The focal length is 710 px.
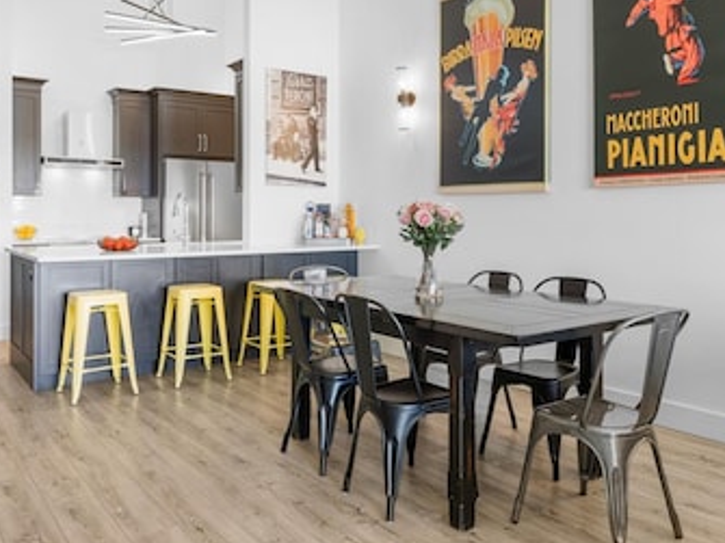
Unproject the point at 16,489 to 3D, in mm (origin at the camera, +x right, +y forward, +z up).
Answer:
(-1455, 3125, -910)

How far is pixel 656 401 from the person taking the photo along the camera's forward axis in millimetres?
2522

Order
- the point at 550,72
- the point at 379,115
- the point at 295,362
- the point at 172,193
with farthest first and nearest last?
the point at 172,193 > the point at 379,115 > the point at 550,72 > the point at 295,362

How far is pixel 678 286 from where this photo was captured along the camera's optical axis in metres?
3.77

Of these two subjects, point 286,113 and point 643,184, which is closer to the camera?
point 643,184

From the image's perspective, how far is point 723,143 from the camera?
11.4 feet

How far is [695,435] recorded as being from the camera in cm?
373

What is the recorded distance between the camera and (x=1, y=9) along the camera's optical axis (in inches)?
255

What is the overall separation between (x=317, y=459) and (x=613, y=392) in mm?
1857

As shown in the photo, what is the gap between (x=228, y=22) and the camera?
8585mm

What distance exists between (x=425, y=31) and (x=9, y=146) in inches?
156

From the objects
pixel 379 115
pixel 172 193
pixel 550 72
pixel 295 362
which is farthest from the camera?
pixel 172 193

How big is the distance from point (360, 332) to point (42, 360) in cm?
286

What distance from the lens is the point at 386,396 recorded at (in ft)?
9.65

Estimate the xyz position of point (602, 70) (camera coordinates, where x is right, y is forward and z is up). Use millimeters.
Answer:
(1387, 3997, 1164)

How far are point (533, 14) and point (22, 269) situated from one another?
3.94 m

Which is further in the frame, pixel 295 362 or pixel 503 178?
pixel 503 178

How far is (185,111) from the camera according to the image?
26.1ft

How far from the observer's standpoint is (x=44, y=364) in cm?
479

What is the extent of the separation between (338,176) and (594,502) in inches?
157

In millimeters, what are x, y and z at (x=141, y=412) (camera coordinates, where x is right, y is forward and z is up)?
(-1291, 4299, -813)

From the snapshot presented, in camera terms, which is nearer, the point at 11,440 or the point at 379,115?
the point at 11,440

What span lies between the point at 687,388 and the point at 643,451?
1.66ft
